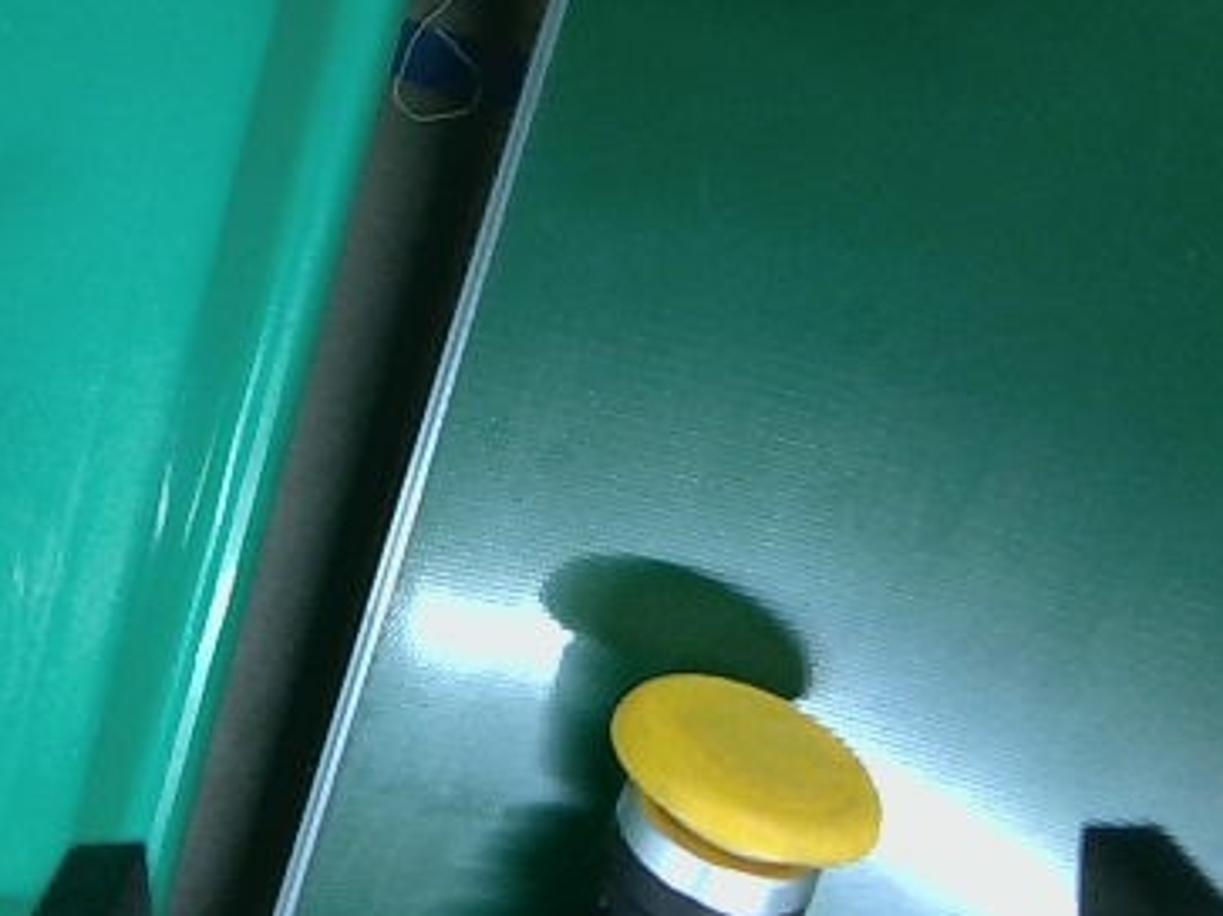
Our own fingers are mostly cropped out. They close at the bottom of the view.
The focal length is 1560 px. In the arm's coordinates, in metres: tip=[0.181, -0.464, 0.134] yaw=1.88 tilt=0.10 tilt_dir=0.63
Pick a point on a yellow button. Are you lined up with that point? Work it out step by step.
Yellow button: at (746, 772)
Spot straight below the gripper: (556, 626)
Error right in the image ≈ 0.025 m
Error up in the image ≈ -0.016 m
Image right, in the arm's axes = (cos(yaw), sin(yaw)) = (cos(1.88), sin(1.88)) = (-0.304, 0.953)
Image up, in the arm's axes = (-sin(yaw), cos(yaw)) = (-0.953, -0.304)
Move = error right * image right + error up * image up = 0.025 * (-0.304, 0.953) + (-0.016) * (-0.953, -0.304) = (0.008, 0.029) m
New position = tip + move = (0.181, -0.464) + (0.008, 0.029) = (0.189, -0.435) m
Length of the move = sqrt(0.008^2 + 0.029^2) = 0.030 m
Lined up (within 0.02 m)? 0.030 >= 0.02, so no
